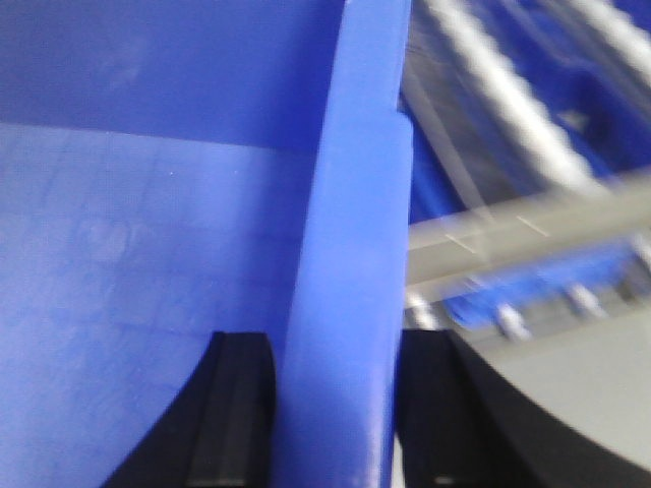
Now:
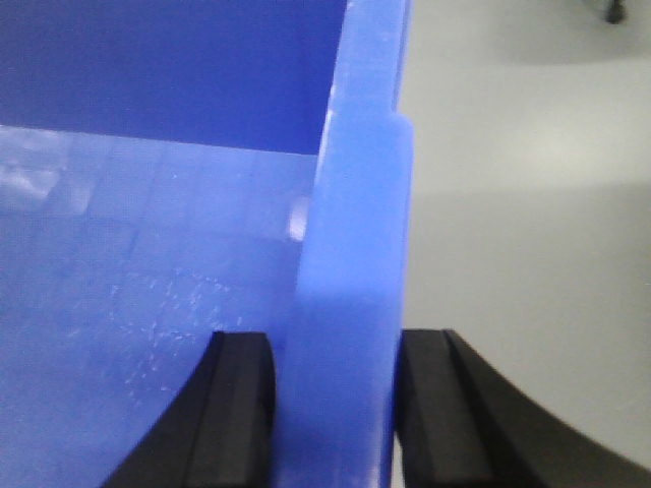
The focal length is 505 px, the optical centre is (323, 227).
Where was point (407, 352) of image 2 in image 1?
[407, 353]
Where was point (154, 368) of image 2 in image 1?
[152, 367]
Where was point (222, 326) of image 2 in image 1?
[222, 327]
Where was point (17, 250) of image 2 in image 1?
[15, 248]
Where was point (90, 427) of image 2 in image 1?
[87, 426]
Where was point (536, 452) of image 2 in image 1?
on the gripper
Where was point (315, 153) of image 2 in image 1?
[315, 150]
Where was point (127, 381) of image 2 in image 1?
[125, 380]
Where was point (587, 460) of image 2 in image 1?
on the gripper
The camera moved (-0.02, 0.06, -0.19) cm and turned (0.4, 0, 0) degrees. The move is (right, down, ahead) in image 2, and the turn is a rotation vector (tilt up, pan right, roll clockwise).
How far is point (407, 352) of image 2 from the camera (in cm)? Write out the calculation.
Same point in image 1: (407, 353)
Lens distortion: small
Without the rotation = (407, 353) rotated by (-0.4, 0, 0) degrees = (407, 357)
Shift in y = 357 - 352 = 5 px, too small to triangulate
Depth by eye: about 10.3 cm
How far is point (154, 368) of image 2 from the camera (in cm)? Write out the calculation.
Same point in image 1: (152, 367)
Lens distortion: small
Without the rotation = (152, 367) rotated by (-0.4, 0, 0) degrees = (152, 371)
Shift in y = 371 - 368 = 3 px, too small to triangulate
Depth by eye: about 26.4 cm
